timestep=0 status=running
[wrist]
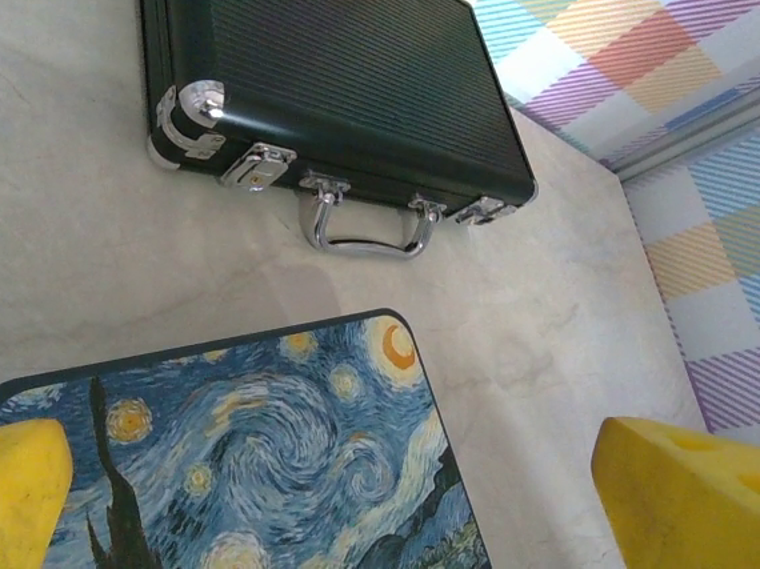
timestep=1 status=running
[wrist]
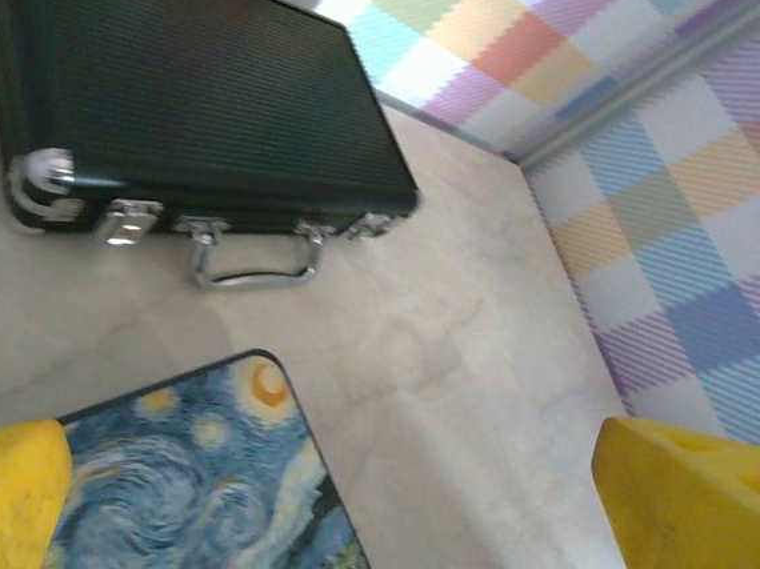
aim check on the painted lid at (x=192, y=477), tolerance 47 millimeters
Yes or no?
no
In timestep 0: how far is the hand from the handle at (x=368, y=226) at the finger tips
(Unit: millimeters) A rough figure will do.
282 millimeters.
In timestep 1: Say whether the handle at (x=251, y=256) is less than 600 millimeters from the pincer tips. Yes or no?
yes
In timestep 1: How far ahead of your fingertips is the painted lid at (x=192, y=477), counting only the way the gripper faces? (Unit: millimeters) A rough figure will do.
It's 73 millimeters.
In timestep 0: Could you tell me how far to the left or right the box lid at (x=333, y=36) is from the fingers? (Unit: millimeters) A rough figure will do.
Should be 5 millimeters to the right.
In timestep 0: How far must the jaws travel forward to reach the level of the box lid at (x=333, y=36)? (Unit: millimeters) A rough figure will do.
Around 271 millimeters to go.
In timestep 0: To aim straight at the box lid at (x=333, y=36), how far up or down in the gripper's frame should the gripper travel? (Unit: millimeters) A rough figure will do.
51 millimeters up relative to the gripper axis.
